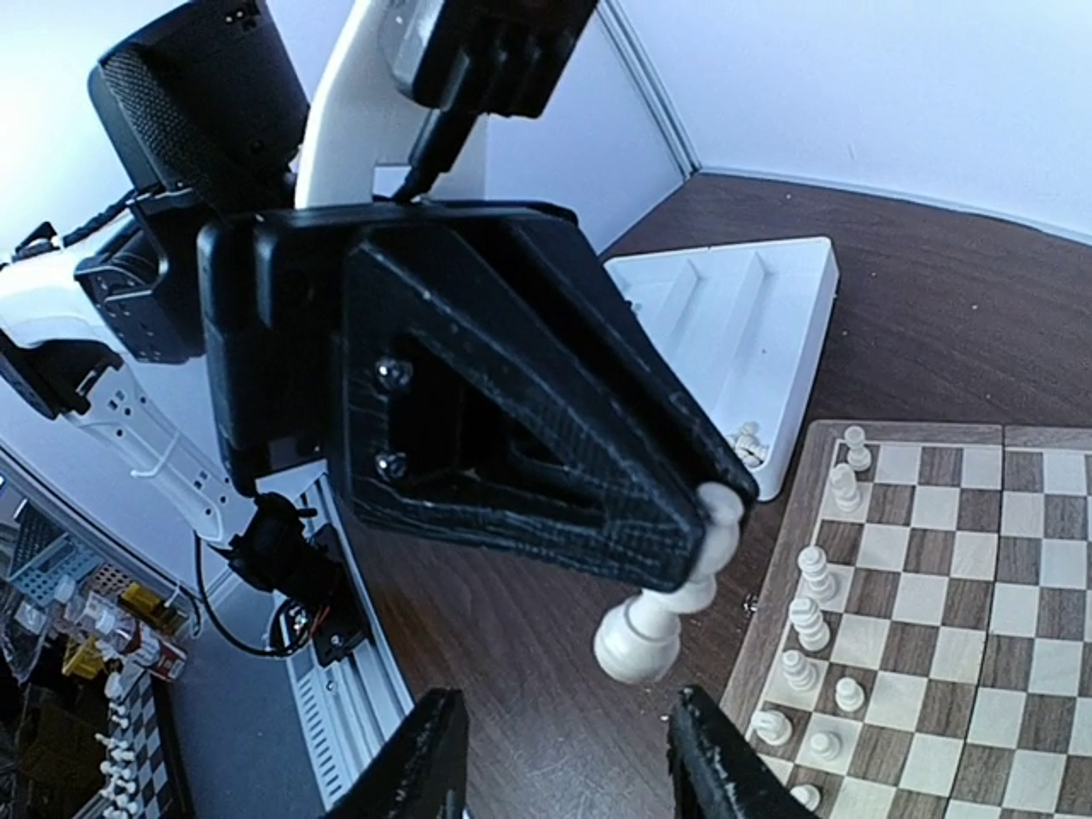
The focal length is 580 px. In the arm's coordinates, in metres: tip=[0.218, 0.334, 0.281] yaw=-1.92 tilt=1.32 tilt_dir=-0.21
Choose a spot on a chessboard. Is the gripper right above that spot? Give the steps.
Chessboard: pixel (958, 615)
Going straight down, the gripper lands: below the image
Error right in the image ≈ 0.118 m
Error up in the image ≈ 0.083 m
Image right, in the arm's axes = (cos(yaw), sin(yaw)) = (cos(-1.92), sin(-1.92)) = (-0.342, -0.940)
Image up, in the arm's axes = (-sin(yaw), cos(yaw)) = (0.940, -0.342)
Move = error right · image right + error up · image up = 0.118 · (-0.342, -0.940) + 0.083 · (0.940, -0.342) = (0.038, -0.139) m
Goal = tip + move = (0.218, 0.334) + (0.038, -0.139) = (0.256, 0.195) m
Length of the move = √(0.038² + (-0.139)²) = 0.144 m
Lined up (within 0.02 m)? 0.144 ≥ 0.02, so no
